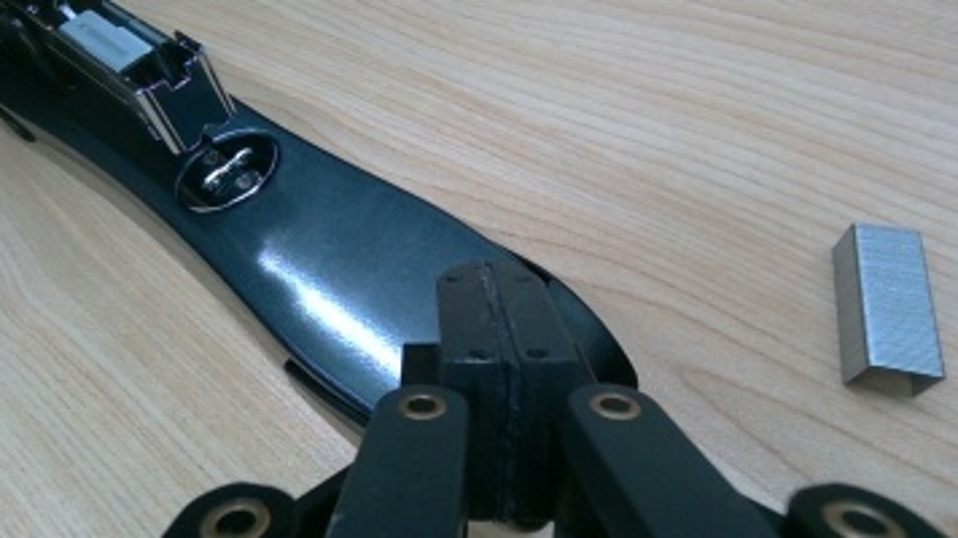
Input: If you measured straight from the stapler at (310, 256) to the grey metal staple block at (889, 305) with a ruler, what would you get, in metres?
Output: That's roughly 0.120 m.
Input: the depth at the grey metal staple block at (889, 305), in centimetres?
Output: 11.5 cm or so.
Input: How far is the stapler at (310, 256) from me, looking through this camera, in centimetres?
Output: 13.3 cm or so.
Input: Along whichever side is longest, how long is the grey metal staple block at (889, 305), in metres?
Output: It's 0.035 m long.
